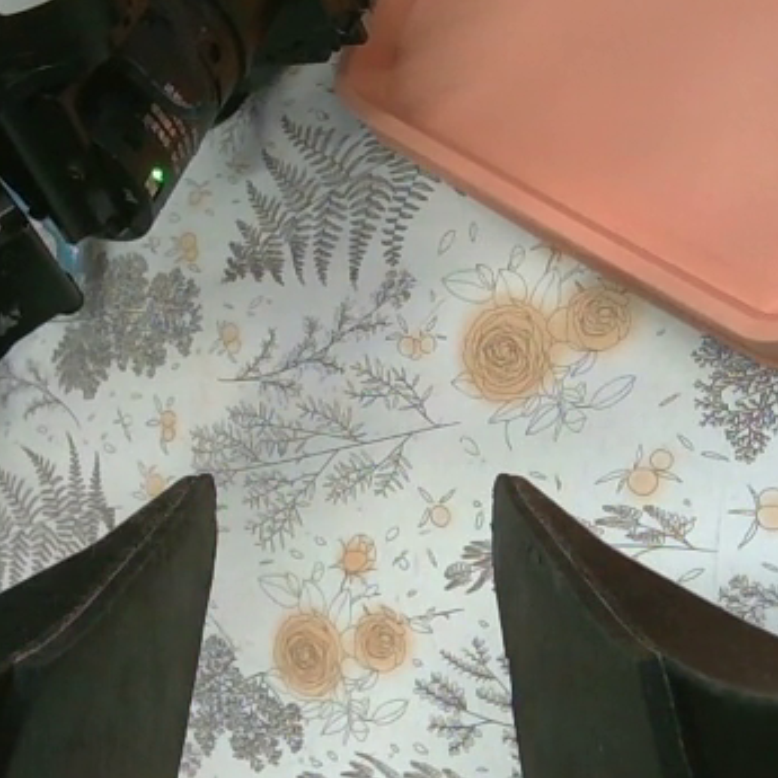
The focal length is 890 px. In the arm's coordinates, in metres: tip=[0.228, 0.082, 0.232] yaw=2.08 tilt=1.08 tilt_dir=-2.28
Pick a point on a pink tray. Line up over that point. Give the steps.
Pink tray: at (715, 57)
Where the gripper would land: (676, 484)
Offset right in the image ≈ 0.023 m
Offset up in the image ≈ 0.157 m
Image right, in the arm's axes = (cos(yaw), sin(yaw)) = (cos(2.08), sin(2.08)) = (-0.487, 0.873)
Image up, in the arm's axes = (-sin(yaw), cos(yaw)) = (-0.873, -0.487)
Move = offset right × image right + offset up × image up = 0.023 × (-0.487, 0.873) + 0.157 × (-0.873, -0.487) = (-0.148, -0.056) m
Target = tip + move = (0.228, 0.082) + (-0.148, -0.056) = (0.080, 0.026) m
Length of the move = √((-0.148)² + (-0.056)²) = 0.158 m
Lined up to begin with (within 0.02 m)? 0.158 ≥ 0.02, so no
